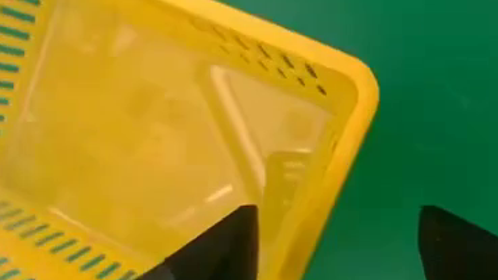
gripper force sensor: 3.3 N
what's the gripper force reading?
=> The gripper force reads 3.3 N.
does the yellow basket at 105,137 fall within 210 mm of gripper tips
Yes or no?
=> Yes
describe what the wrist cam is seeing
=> An empty-looking yellow plastic basket with slotted sides sits on a green surface, with dark gripper fingers at the bottom and right edges.
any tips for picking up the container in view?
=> Grip it gently by the rim
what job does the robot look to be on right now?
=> Possibly reaching for a yellow basket
